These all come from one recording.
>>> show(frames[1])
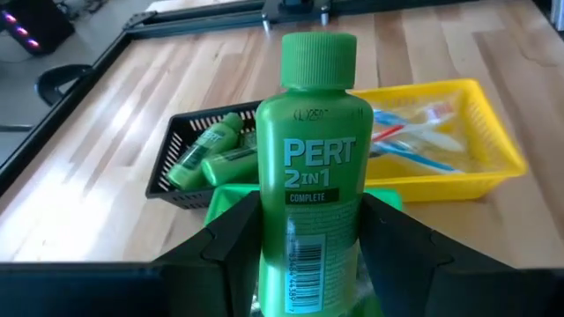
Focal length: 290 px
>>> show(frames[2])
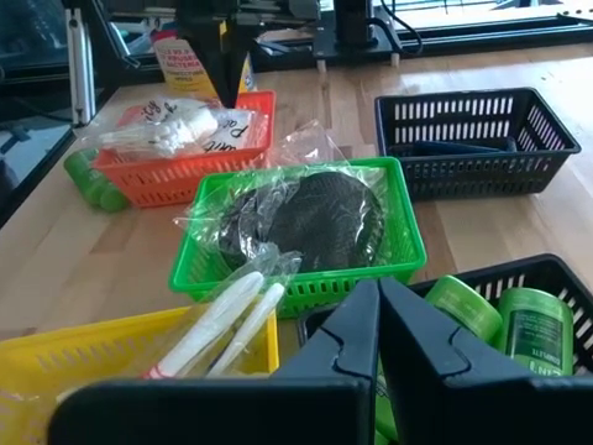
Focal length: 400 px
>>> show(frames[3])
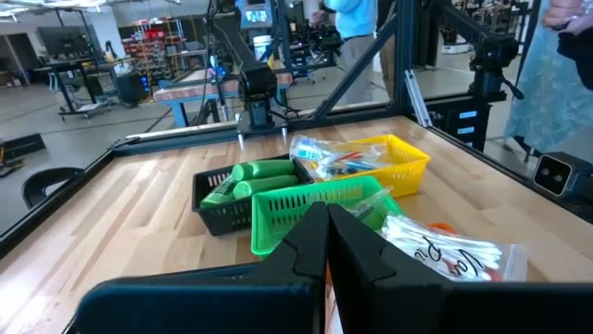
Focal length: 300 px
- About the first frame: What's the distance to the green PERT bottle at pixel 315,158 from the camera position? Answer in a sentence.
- The depth of the green PERT bottle at pixel 315,158 is 81mm.
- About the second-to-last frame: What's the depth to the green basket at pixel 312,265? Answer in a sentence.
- The image puts the green basket at pixel 312,265 at a depth of 259mm.
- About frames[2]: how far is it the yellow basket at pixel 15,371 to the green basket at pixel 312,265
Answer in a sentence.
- Measured in 3D, the distance from the yellow basket at pixel 15,371 to the green basket at pixel 312,265 is 169mm.
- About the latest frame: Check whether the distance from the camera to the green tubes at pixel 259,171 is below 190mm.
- No.
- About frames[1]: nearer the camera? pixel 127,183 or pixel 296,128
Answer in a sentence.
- In the comparison between pixel 127,183 and pixel 296,128, the closer to the camera is pixel 296,128.
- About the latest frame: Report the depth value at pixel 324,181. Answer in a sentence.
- The distance from the camera to pixel 324,181 is 377mm.
